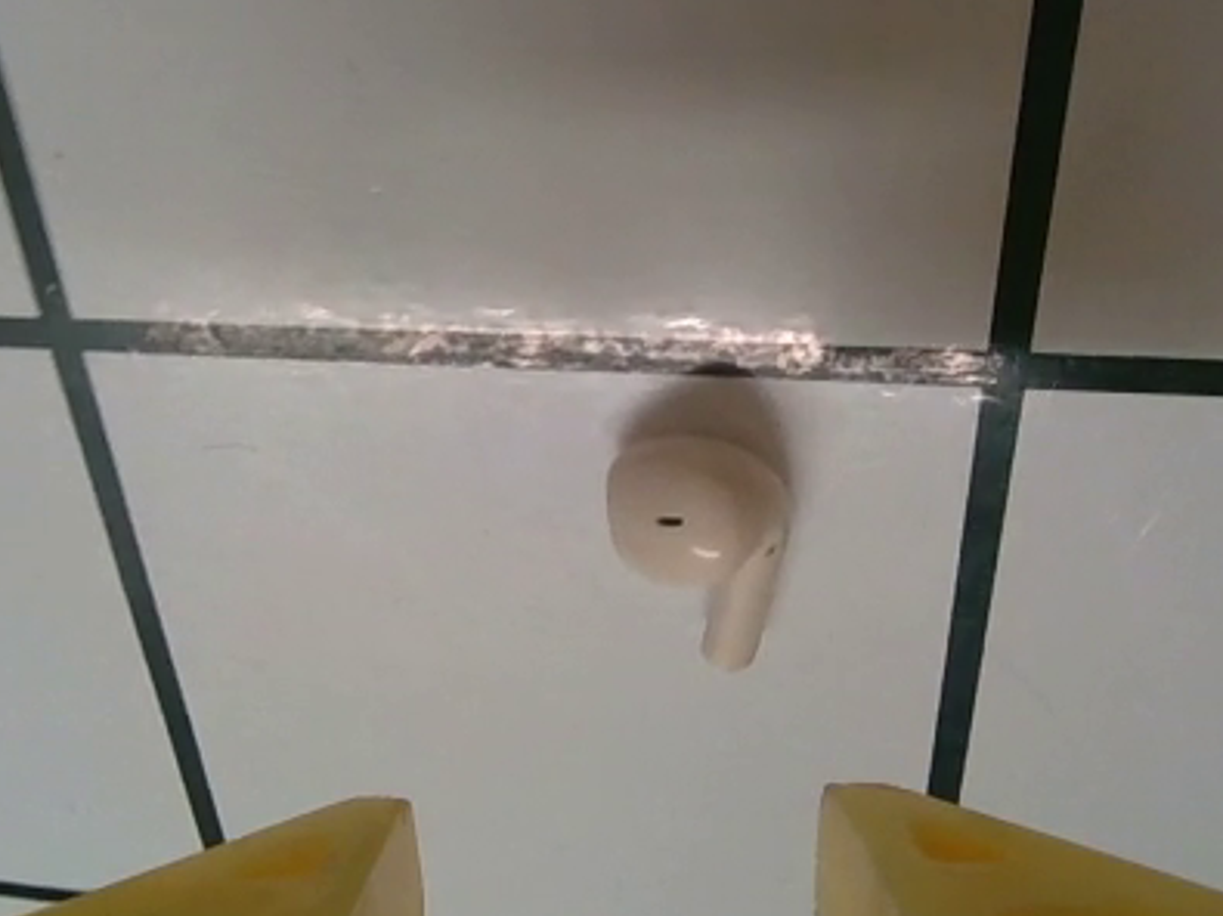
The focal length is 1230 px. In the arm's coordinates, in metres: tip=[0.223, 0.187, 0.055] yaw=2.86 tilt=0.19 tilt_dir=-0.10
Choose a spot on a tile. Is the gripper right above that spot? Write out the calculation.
Tile: pixel (373, 580)
Going straight down, the gripper lands at: (675, 577)
Offset right in the picture ~ -0.037 m
Offset up in the picture ~ -0.012 m
Picture right, in the arm's axes = (cos(yaw), sin(yaw)) = (cos(2.86), sin(2.86)) = (-0.961, 0.278)
Picture up, in the arm's axes = (-sin(yaw), cos(yaw)) = (-0.278, -0.961)
Move = offset right * picture right + offset up * picture up = -0.037 * (-0.961, 0.278) + (-0.012) * (-0.278, -0.961) = (0.039, 0.001) m
Target = tip + move = (0.223, 0.187) + (0.039, 0.001) = (0.262, 0.188) m
Length of the move = sqrt(0.039**2 + 0.001**2) = 0.039 m
Lined up (within 0.02 m)? 0.039 >= 0.02, so no
